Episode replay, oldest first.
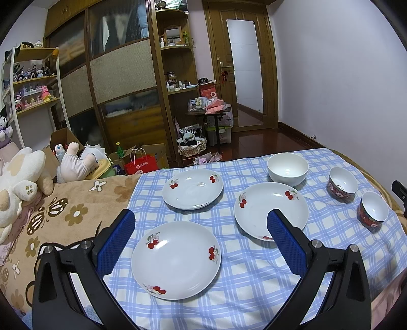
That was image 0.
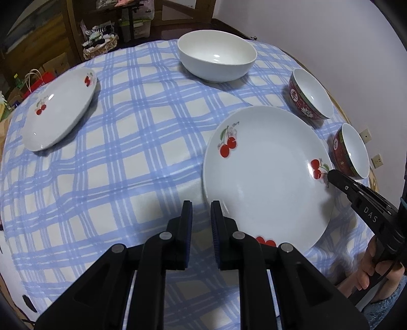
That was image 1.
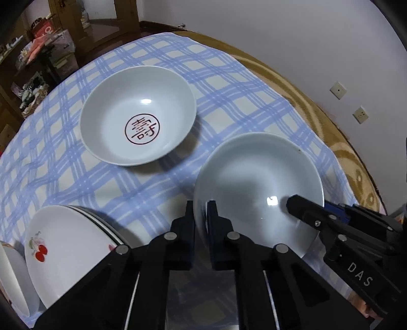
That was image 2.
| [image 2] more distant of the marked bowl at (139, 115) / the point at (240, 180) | the marked bowl at (139, 115) |
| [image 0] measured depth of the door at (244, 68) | 176.6 centimeters |
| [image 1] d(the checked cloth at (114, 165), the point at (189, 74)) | 19.3 centimeters |
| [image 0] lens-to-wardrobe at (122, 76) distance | 112.5 centimeters |
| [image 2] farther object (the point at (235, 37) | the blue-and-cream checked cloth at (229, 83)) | the point at (235, 37) |
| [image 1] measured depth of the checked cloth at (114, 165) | 16.7 centimeters |
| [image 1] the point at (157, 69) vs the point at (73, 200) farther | the point at (157, 69) |
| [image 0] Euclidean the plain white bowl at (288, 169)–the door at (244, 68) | 187.2 centimeters |
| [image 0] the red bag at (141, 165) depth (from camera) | 106.0 centimeters |
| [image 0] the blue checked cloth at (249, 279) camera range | 22.1 centimeters |
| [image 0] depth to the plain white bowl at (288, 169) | 46.1 centimeters |
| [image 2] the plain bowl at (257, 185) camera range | 14.1 centimeters |
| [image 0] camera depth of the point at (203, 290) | 20.3 centimeters |
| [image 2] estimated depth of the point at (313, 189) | 11.5 centimeters |
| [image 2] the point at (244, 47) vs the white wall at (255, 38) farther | the point at (244, 47) |
